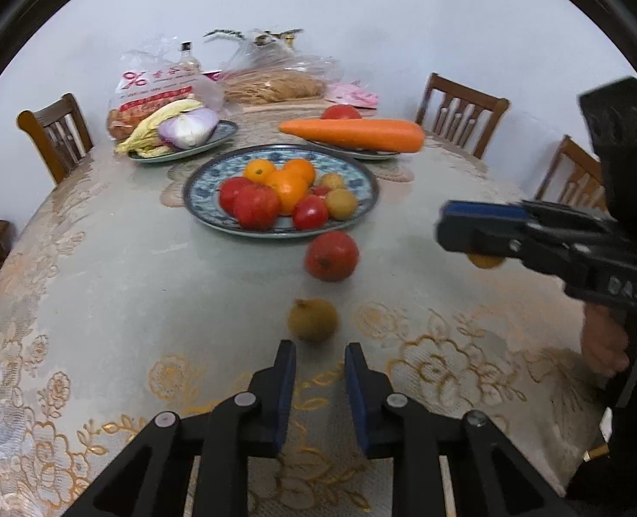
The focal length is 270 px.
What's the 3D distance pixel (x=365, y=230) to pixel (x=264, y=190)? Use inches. That's roughly 3.5 inches.
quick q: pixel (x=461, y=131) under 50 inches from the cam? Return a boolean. true
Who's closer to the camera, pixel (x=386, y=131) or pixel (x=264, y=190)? Pretty sure it's pixel (x=264, y=190).
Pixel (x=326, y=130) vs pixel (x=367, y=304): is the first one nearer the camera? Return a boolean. false
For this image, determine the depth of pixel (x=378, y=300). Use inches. I'd say 6.3 inches.
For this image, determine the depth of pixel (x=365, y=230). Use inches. I'd say 8.3 inches.
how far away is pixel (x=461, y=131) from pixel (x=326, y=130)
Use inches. I get 38.3 inches.
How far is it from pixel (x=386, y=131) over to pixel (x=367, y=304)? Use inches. 9.3 inches
